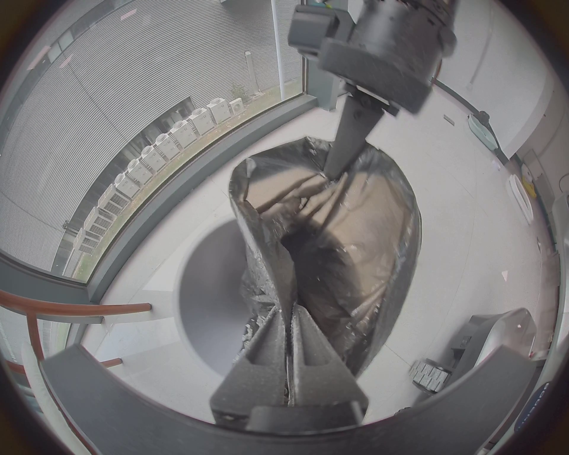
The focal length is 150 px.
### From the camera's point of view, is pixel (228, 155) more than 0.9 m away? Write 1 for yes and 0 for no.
0

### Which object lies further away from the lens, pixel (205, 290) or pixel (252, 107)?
Pixel (252, 107)

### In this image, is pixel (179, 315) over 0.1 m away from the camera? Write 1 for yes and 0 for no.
1

